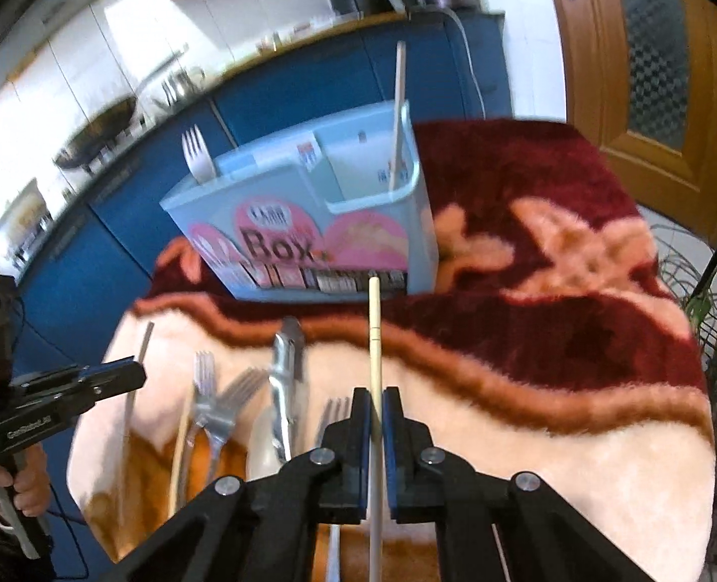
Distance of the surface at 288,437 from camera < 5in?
No

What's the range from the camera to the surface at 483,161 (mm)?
282

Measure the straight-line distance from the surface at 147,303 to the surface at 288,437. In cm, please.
30.8

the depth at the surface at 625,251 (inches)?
6.5

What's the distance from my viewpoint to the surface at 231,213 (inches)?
7.1

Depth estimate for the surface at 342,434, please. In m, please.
0.087

